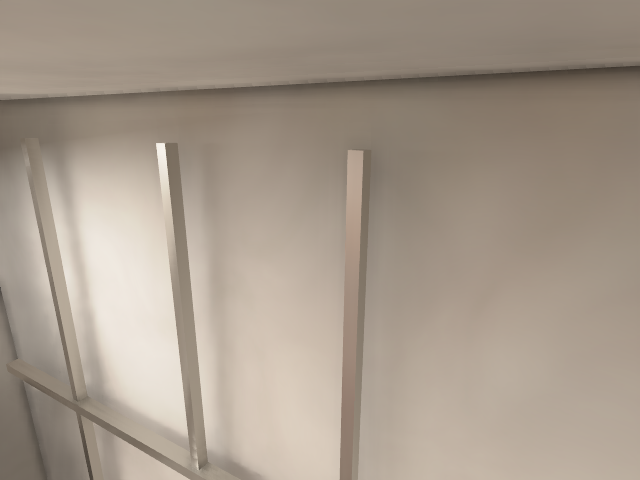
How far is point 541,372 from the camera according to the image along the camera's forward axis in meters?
0.573

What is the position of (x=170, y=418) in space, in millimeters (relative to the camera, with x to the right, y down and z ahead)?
(-421, 503, 1093)

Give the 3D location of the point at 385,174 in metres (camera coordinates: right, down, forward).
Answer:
(0.104, -0.104, 0.615)

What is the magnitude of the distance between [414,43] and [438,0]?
11.8cm

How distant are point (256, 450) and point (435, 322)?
0.594 meters

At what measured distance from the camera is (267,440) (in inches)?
35.93

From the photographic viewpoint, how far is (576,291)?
20.68 inches

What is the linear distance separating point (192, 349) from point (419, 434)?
19.80 inches

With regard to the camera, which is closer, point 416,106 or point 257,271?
point 416,106

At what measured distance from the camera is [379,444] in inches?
29.66

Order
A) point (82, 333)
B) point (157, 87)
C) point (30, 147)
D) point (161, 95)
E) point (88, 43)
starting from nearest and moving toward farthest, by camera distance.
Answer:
1. point (88, 43)
2. point (157, 87)
3. point (161, 95)
4. point (30, 147)
5. point (82, 333)

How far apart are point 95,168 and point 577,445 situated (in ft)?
3.733

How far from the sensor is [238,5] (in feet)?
0.749

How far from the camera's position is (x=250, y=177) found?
0.747 m

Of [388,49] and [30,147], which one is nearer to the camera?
[388,49]

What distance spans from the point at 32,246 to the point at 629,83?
1.515 m

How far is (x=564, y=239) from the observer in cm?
51.7

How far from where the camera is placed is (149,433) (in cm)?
105.3

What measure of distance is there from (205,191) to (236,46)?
0.501 m

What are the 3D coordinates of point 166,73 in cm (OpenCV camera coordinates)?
(-20.9, -22.6, 52.8)

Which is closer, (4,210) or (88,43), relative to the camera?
(88,43)

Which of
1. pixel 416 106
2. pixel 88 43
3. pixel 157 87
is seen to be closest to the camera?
pixel 88 43

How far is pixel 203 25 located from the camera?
0.899ft
